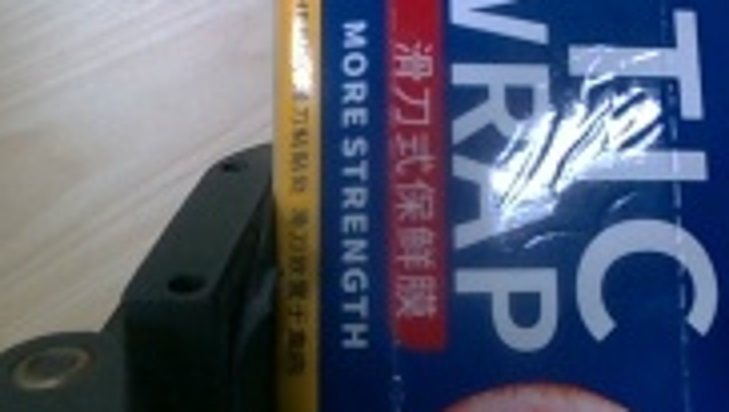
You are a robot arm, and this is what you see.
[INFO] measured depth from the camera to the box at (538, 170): 3.4 inches
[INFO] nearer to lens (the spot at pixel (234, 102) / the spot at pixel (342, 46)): the spot at pixel (342, 46)
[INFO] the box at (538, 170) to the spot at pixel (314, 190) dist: 0.9 inches
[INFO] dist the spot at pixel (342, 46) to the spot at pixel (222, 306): 1.2 inches
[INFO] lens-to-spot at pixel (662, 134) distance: 3.5 inches
